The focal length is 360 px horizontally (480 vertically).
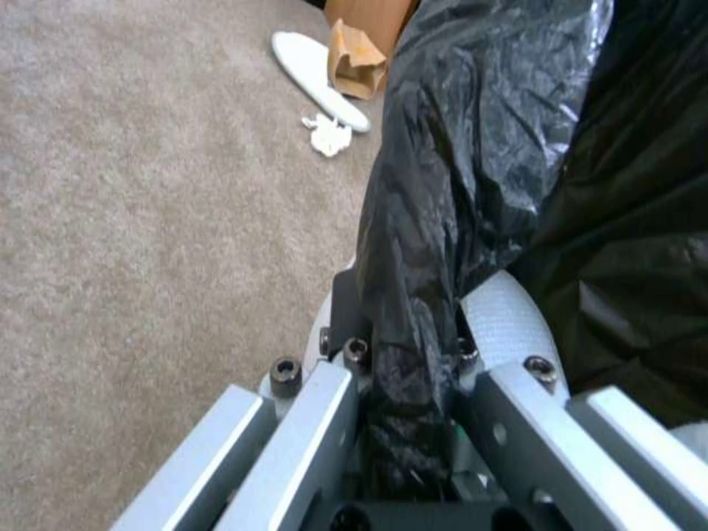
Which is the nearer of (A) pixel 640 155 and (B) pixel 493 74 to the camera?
(B) pixel 493 74

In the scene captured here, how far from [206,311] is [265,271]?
0.093 m

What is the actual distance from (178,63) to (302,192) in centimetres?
28.1

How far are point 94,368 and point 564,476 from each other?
1.272 feet

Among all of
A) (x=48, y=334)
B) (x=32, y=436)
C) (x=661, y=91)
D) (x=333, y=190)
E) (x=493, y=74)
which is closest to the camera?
(x=493, y=74)

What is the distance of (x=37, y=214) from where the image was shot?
377mm

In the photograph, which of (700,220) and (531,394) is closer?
(531,394)

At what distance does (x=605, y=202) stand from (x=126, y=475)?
1.247 ft

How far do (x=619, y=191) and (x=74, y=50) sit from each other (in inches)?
26.64

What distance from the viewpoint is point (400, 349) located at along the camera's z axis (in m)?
0.092

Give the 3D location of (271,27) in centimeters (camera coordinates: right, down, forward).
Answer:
(-19.8, -43.2, 86.8)

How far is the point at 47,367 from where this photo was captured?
1.031 ft

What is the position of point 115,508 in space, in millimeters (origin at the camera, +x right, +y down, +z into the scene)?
(-193, 148, 288)

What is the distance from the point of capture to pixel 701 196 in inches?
6.47

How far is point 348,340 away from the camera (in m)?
0.107

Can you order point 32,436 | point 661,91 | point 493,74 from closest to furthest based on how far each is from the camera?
point 493,74 < point 661,91 < point 32,436

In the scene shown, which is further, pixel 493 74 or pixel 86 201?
pixel 86 201

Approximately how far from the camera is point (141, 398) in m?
0.336

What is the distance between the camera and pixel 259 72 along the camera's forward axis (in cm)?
73.3

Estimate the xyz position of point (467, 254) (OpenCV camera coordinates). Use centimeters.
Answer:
(3.3, -0.2, 10.4)

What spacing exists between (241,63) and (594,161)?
0.693 meters

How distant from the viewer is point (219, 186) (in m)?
0.522

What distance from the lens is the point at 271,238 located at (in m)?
0.520
